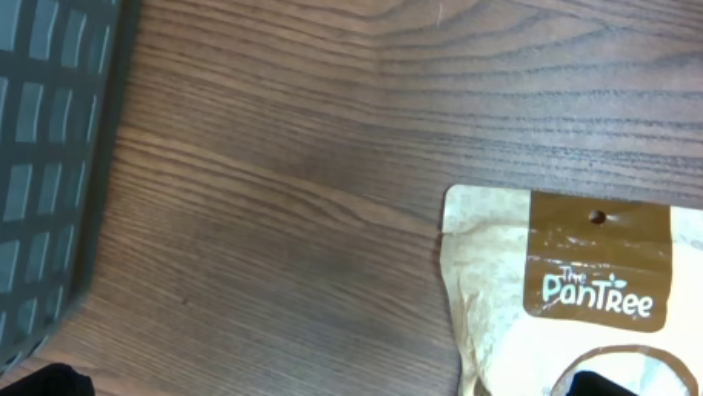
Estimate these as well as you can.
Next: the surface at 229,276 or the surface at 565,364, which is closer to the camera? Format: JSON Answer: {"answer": "surface at 565,364"}
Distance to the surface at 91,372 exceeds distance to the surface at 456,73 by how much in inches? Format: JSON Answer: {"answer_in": 1.8}
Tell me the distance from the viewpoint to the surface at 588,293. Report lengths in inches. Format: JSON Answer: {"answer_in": 10.0}
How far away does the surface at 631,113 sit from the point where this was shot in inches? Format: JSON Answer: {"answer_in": 10.6}
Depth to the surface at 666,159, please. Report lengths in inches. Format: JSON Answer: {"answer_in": 10.6}
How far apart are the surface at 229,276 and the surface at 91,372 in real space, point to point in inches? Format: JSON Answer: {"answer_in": 4.9}
